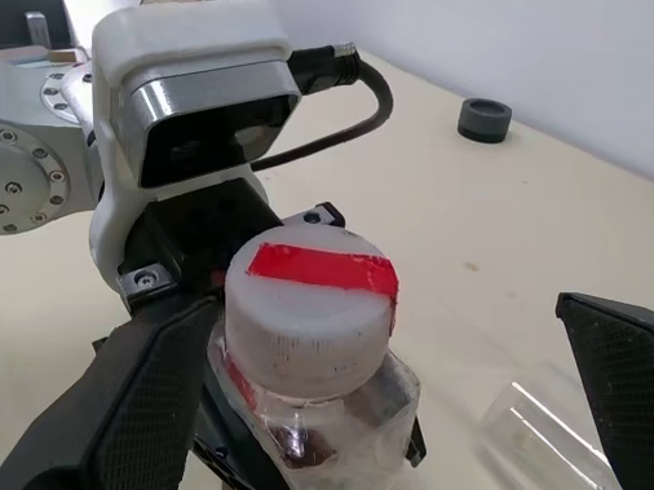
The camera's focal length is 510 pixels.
Which of the two, the spot at (173, 79) or the spot at (173, 367), is further from the camera? the spot at (173, 79)
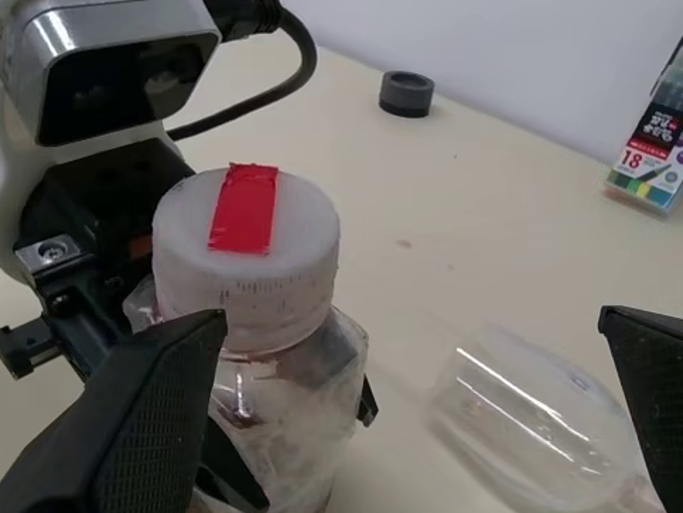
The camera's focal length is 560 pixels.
Which of the two, the spot at (398, 243) or the cap located at (242, 260), is further from the camera? the spot at (398, 243)
